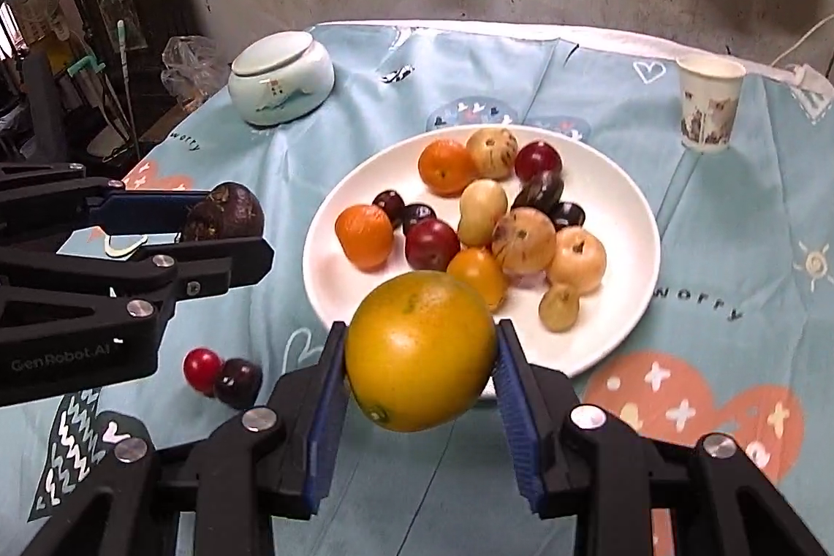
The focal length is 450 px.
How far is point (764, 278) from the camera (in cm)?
26.2
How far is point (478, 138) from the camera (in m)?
0.379
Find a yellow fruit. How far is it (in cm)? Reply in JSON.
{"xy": [421, 337], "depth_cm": 9.5}
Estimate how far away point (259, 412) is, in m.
0.076
